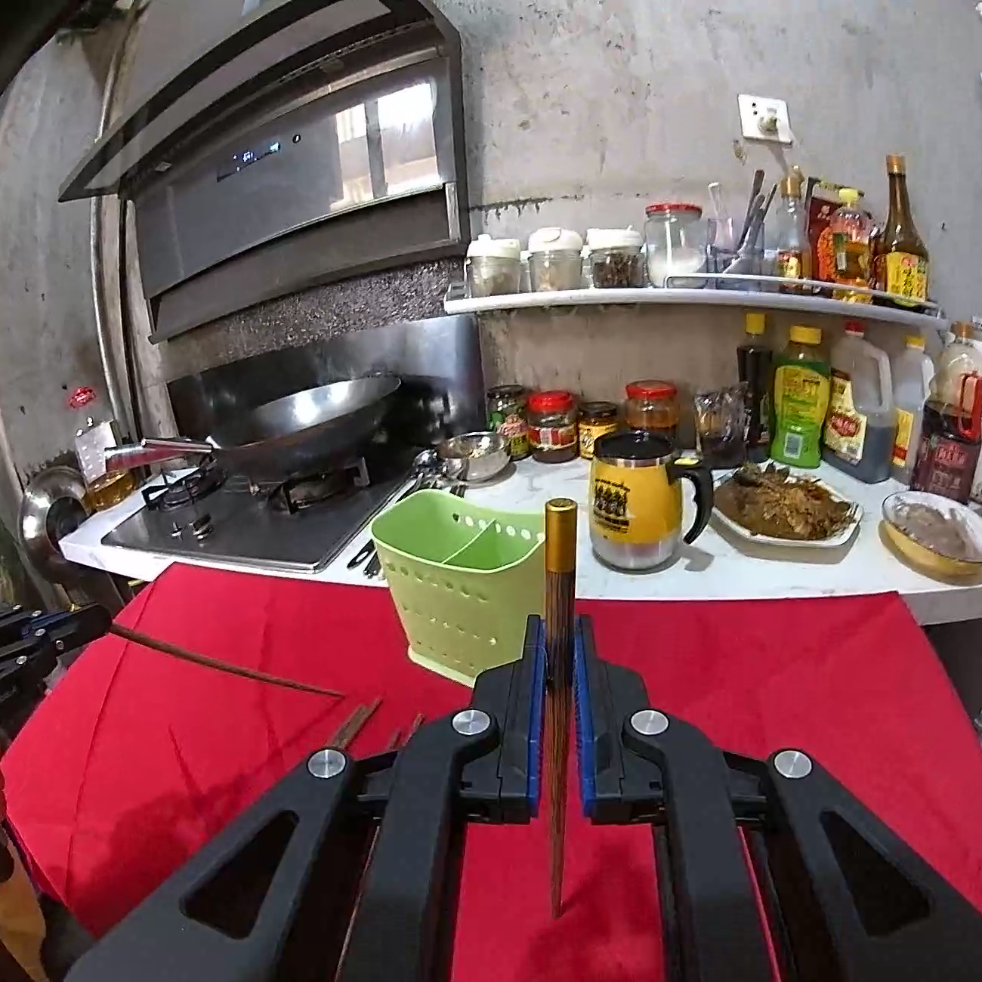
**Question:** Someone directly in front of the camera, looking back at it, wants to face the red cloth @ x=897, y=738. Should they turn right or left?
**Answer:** left

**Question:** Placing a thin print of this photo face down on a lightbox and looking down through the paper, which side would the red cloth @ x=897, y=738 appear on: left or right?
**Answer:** left

